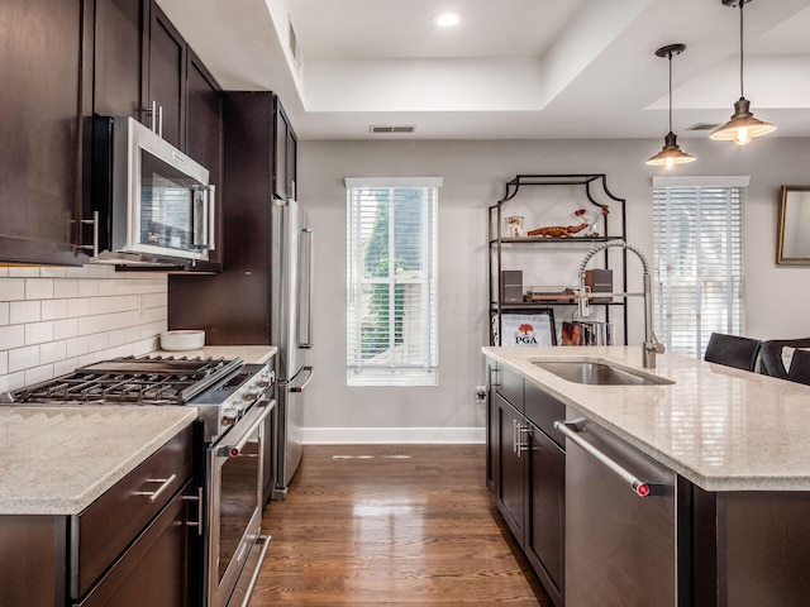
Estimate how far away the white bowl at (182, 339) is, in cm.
272.7
